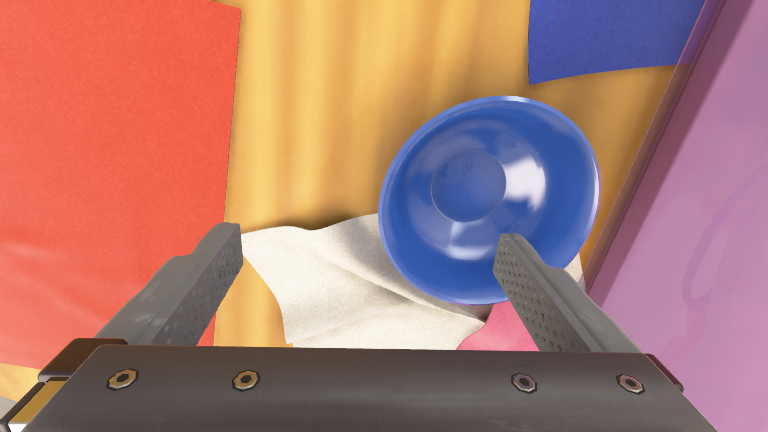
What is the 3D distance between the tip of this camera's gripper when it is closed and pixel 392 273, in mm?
93

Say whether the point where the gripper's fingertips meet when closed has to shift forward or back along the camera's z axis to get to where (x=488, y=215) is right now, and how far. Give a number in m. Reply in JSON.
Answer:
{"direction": "forward", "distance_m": 0.078}

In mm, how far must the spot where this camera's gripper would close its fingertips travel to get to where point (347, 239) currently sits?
77

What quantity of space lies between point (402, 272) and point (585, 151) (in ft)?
0.36

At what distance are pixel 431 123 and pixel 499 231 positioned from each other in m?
0.10

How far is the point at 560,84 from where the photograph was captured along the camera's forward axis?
21.9 cm

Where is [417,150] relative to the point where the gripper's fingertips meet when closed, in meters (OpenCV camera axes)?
(0.024, -0.051, 0.048)

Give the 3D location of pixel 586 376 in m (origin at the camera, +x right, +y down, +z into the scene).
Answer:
(0.039, 0.031, 0.072)

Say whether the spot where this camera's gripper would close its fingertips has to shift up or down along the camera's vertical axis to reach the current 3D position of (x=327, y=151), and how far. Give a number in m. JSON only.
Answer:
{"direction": "up", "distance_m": 0.054}

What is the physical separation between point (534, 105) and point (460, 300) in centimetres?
11.1

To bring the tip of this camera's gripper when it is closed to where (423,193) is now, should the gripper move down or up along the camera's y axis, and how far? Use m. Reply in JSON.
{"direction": "up", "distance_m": 0.028}

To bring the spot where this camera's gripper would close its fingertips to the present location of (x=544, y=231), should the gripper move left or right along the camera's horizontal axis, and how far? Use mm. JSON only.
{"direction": "right", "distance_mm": 102}

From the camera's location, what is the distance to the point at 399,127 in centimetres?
22.4

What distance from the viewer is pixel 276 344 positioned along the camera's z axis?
0.28 metres

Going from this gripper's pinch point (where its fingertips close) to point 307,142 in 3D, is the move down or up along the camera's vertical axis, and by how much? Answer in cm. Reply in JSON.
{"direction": "up", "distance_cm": 5.8}

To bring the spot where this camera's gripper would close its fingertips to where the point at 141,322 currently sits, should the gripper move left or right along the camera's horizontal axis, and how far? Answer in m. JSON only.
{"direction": "left", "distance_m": 0.057}

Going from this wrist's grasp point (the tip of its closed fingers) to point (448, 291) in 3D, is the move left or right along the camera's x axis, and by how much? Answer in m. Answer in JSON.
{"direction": "right", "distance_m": 0.042}

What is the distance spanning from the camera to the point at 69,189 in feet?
0.75

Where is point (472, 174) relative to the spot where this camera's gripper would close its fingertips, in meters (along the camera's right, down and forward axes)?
(0.060, -0.040, 0.067)

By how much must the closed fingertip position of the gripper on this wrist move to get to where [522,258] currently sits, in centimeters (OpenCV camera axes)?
(5.8, 0.2, -2.1)
